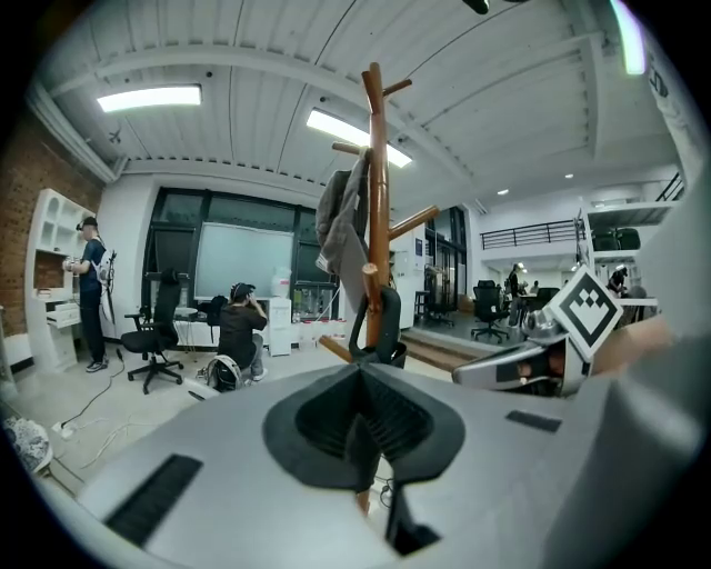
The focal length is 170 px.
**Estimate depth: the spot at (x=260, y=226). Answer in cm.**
231.2 cm or so.

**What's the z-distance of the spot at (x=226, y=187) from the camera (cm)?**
It's about 182.3 cm away.

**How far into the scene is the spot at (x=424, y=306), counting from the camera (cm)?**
Somewhere near 364.5 cm.

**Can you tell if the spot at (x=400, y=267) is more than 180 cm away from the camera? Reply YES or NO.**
YES

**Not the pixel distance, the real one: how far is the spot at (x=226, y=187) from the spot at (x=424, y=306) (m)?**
The distance is about 4.315 m.

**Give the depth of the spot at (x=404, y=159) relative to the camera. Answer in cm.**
Roughly 139.8 cm from the viewpoint.

